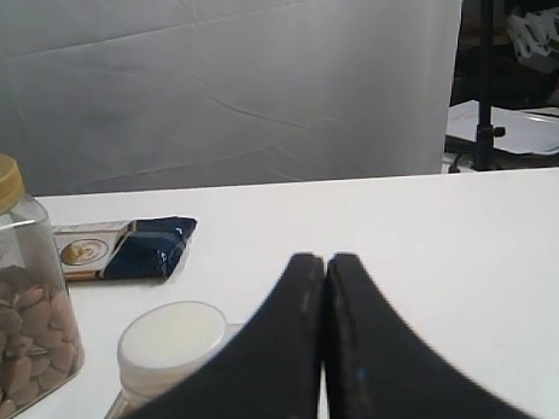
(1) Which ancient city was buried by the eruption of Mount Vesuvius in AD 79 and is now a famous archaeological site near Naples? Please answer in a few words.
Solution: Pompeii
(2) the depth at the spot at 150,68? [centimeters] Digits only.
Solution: 103.9
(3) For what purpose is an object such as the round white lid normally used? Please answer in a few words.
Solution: Closing a container
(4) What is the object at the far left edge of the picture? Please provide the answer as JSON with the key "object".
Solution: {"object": "transparent jar holding brown pieces"}
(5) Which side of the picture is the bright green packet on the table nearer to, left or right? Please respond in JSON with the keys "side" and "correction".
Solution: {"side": "left", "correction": "The packet on the table is not bright green; it is mostly dark blue with a lighter section."}
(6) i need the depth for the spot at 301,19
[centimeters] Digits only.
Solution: 98.5
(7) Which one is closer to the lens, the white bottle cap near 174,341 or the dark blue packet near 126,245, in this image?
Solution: white bottle cap
